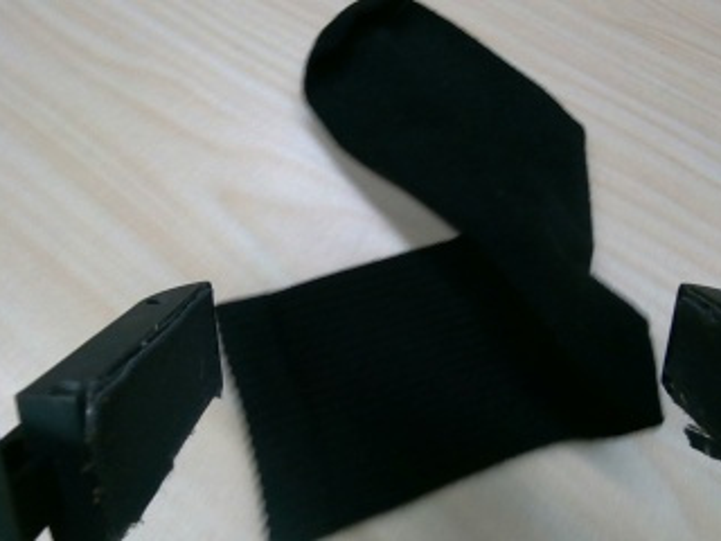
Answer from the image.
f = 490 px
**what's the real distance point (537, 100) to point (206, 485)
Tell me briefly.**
My estimate is 18.3 cm.

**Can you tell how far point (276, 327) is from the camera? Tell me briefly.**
16.2 cm or so.

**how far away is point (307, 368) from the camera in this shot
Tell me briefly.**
I'd estimate 15.6 cm.

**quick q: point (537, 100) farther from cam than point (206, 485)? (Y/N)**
Y

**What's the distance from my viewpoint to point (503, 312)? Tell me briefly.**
Point (503, 312) sits about 16.2 cm away.

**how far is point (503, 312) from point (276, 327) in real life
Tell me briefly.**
The distance is about 7.6 cm.

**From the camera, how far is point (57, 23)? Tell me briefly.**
That's 22.5 cm.

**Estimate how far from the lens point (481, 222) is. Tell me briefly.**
About 17.1 cm.

